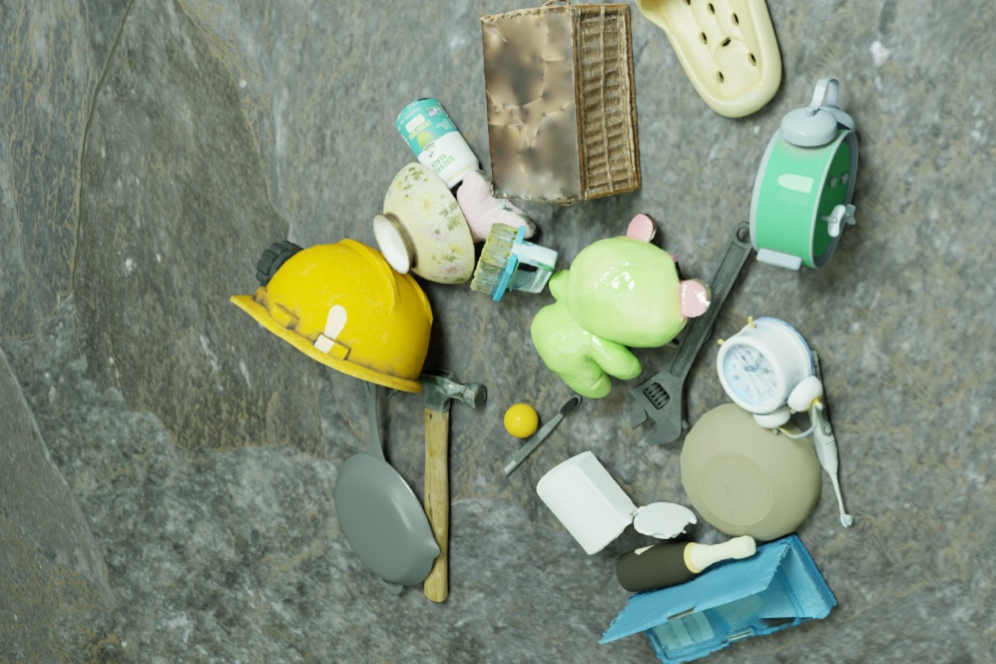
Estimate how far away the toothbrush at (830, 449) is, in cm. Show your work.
Edge pixels: (811, 350), (849, 527)
Actual size across the line of sight ≈ 18.0 cm
Size in pixels = sqrt((849 - 811)^2 + (527 - 350)^2) = 181 px
Focal length ≈ 920 px
Depth = focal length * actual size / size in pixels = 920 * 18.0 / 181 = 91.5 cm
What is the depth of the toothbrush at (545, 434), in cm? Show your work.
Edge pixels: (580, 395), (502, 474)
Actual size across the line of sight ≈ 13.1 cm
Size in pixels = sqrt((580 - 502)^2 + (474 - 395)^2) = 111 px
Depth = focal length * actual size / size in pixels = 920 * 13.1 / 111 = 108.6 cm
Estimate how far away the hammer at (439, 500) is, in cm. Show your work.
Edge pixels: (437, 370), (443, 602)
Actual size across the line of sight ≈ 29.9 cm
Size in pixels = sqrt((443 - 437)^2 + (602 - 370)^2) = 232 px
Depth = focal length * actual size / size in pixels = 920 * 29.9 / 232 = 118.6 cm
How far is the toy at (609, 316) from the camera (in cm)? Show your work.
Edge pixels: (546, 365), (676, 260)
Actual size across the line of sight ≈ 17.2 cm
Size in pixels = sqrt((676 - 546)^2 + (365 - 260)^2) = 167 px
Depth = focal length * actual size / size in pixels = 920 * 17.2 / 167 = 94.8 cm
